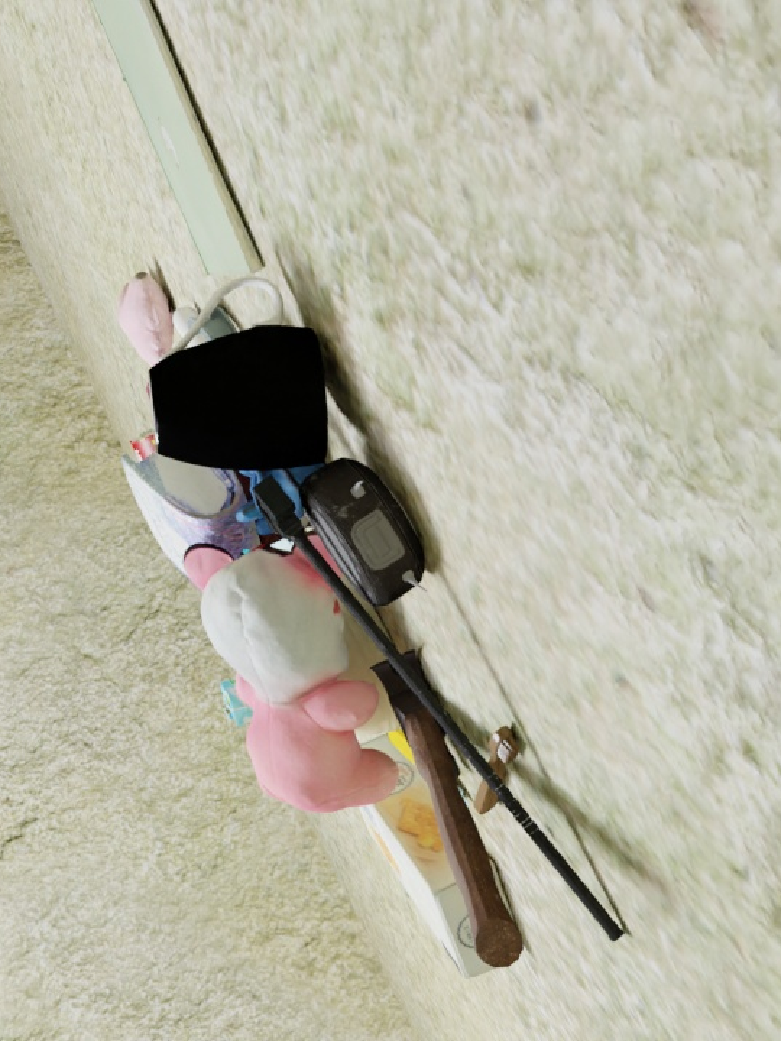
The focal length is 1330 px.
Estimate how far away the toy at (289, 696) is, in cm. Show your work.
Edges: (255, 550), (342, 808)
True span parallel to the image plane ≈ 20.3 cm
Apparent span = √((342 - 255)² + (808 - 550)²) = 272 px
Distance from the camera = focal length × true span / apparent span = 1330 × 20.3 / 272 = 99.3 cm
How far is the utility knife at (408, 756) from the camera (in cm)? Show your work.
Edges: (386, 733), (467, 776)
True span parallel to the image plane ≈ 7.4 cm
Apparent span = √((467 - 386)² + (776 - 733)²) = 92 px
Distance from the camera = focal length × true span / apparent span = 1330 × 7.4 / 92 = 107.0 cm
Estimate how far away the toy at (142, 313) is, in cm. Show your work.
Edges: (146, 272), (146, 364)
True span parallel to the image plane ≈ 9.2 cm
Apparent span = 364 - 272 = 92 px
Distance from the camera = focal length × true span / apparent span = 1330 × 9.2 / 92 = 133.0 cm
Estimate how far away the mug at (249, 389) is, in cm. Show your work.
Edges: (150, 395), (326, 395)
True span parallel to the image plane ≈ 10.6 cm
Apparent span = 326 - 150 = 176 px
Distance from the camera = focal length × true span / apparent span = 1330 × 10.6 / 176 = 80.1 cm
